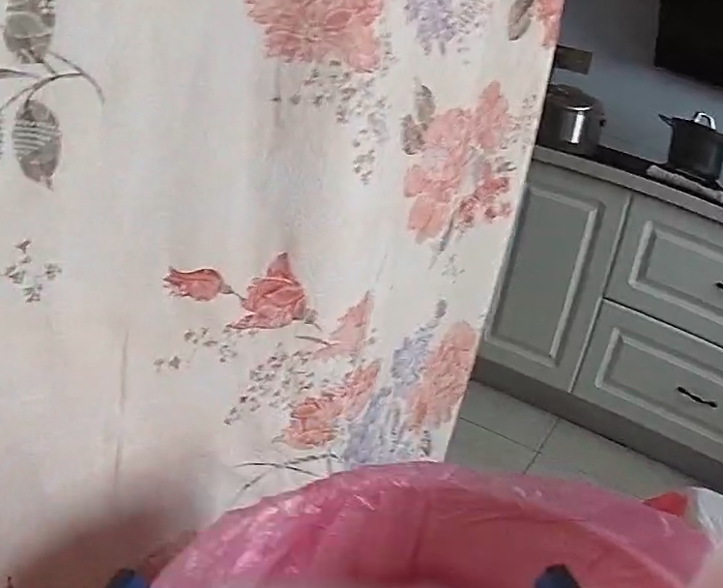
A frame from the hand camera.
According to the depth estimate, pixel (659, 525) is 22.5 centimeters from the camera.
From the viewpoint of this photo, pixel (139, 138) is 22.3 centimeters away.
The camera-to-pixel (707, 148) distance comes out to 158.9 centimeters.
